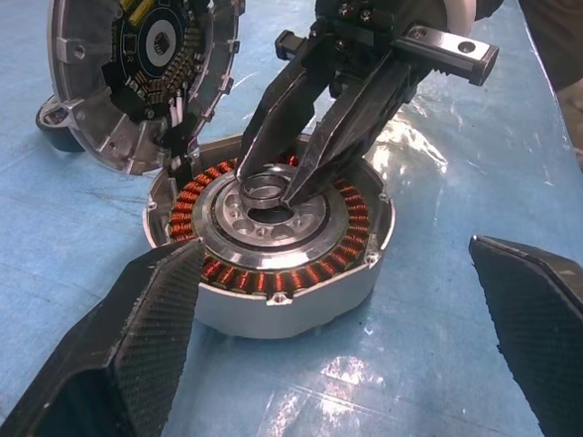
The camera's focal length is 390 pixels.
The distance between the lens and pixel [390, 271] is 16 cm.
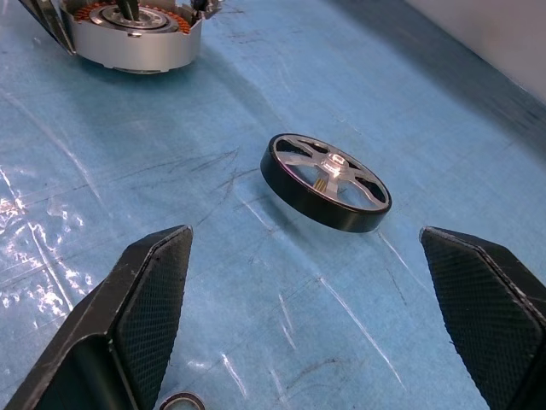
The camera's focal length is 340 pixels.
The distance between the lens and pixel [276, 36] is 36 cm.
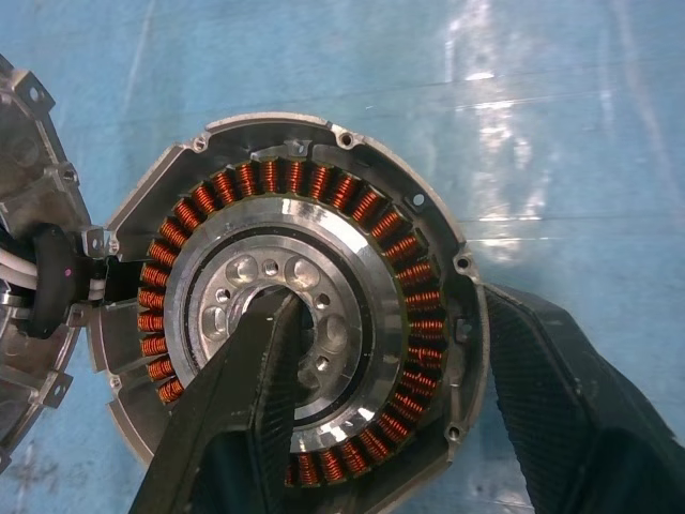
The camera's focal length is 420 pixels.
The distance between the lens and pixel [621, 180] is 11 cm.
